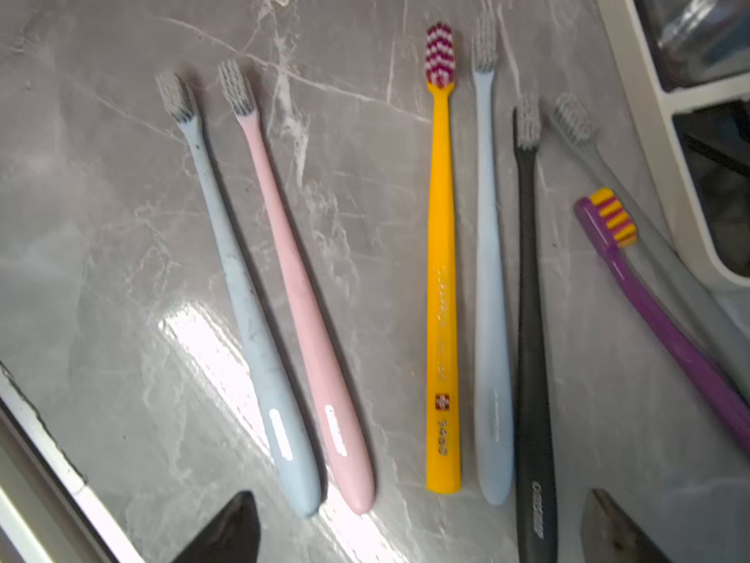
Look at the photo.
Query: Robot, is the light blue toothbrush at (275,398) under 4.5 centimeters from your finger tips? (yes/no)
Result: no
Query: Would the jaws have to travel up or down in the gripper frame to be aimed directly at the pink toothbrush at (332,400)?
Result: The gripper should go down.
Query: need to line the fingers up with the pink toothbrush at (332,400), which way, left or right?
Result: For the pink toothbrush at (332,400), it's left.
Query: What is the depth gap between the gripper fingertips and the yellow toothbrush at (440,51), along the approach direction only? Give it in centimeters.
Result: 14 centimeters ahead.
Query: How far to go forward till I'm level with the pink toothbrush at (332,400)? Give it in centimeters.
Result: I'd say 7 centimeters.
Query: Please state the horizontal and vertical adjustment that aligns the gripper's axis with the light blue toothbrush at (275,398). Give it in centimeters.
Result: Move 6 centimeters left and 4 centimeters down.
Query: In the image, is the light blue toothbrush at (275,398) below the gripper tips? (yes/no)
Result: No.
